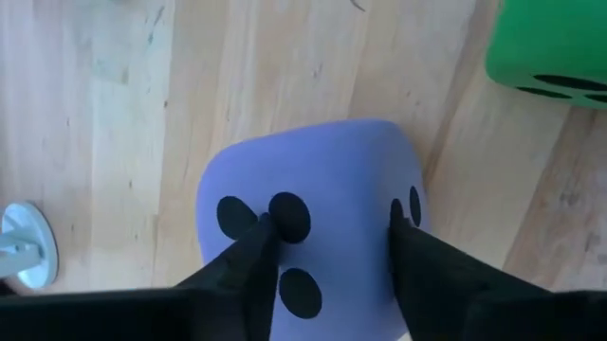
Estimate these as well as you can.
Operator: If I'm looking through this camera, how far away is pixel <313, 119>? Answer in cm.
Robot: Approximately 15 cm.
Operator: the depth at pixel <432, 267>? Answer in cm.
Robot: Approximately 7 cm.
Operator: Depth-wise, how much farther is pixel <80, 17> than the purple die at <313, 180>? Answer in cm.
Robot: Approximately 12 cm.
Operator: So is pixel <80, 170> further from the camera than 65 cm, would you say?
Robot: Nope.
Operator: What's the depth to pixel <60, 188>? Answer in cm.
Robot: Approximately 29 cm.
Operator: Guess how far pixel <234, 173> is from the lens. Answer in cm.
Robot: Approximately 10 cm.
